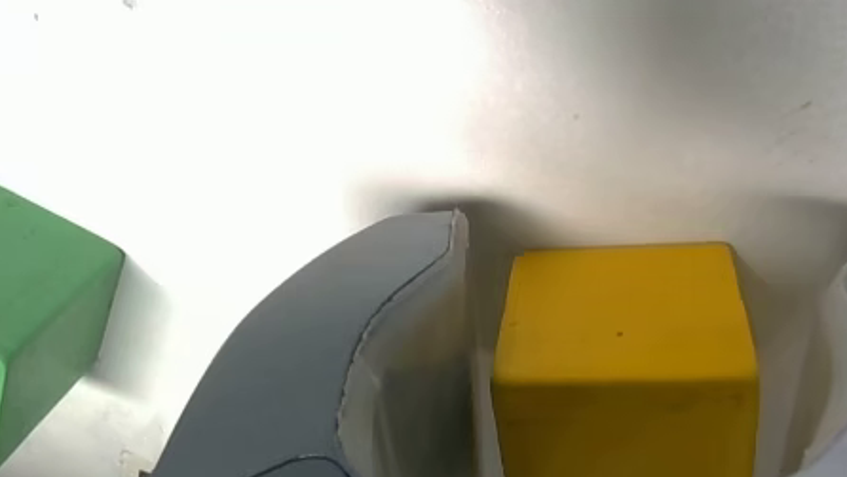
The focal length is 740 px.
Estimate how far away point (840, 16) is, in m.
0.114
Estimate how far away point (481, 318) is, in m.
0.158
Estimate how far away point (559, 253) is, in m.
0.143
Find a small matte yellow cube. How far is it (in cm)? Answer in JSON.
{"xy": [625, 373], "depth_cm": 11.4}
